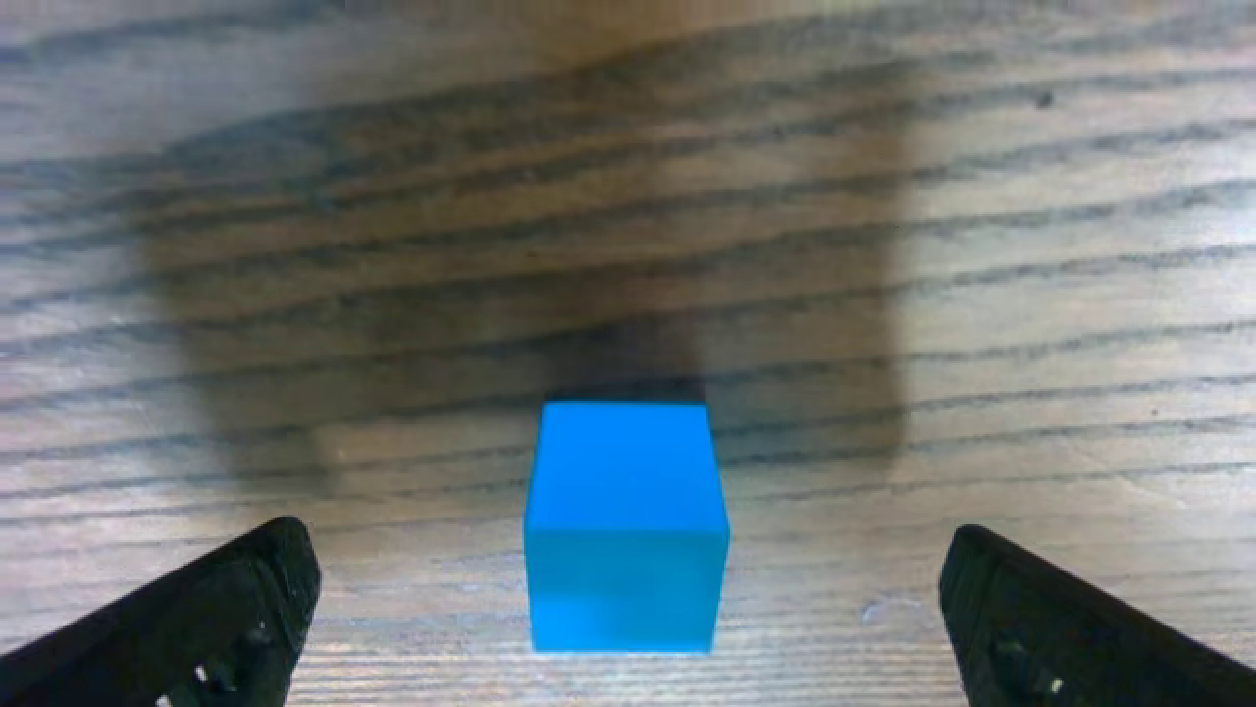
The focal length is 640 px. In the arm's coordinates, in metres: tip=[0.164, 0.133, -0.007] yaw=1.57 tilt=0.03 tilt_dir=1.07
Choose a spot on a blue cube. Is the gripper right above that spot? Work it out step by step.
Blue cube: at (625, 521)
Where the gripper would land: (627, 557)
Offset right in the picture ≈ -0.001 m
Offset up in the picture ≈ 0.019 m
Picture right, in the arm's axes = (cos(yaw), sin(yaw)) = (cos(1.57), sin(1.57)) = (0.001, 1.000)
Picture up, in the arm's axes = (-sin(yaw), cos(yaw)) = (-1.000, 0.001)
Move = offset right × picture right + offset up × picture up = -0.001 × (0.001, 1.000) + 0.019 × (-1.000, 0.001) = (-0.019, -0.001) m
Target = tip + move = (0.164, 0.133) + (-0.019, -0.001) = (0.145, 0.132) m
Distance to move = √((-0.019)² + (-0.001)²) = 0.019 m
Lined up (within 0.02 m)? 0.019 < 0.02, so yes
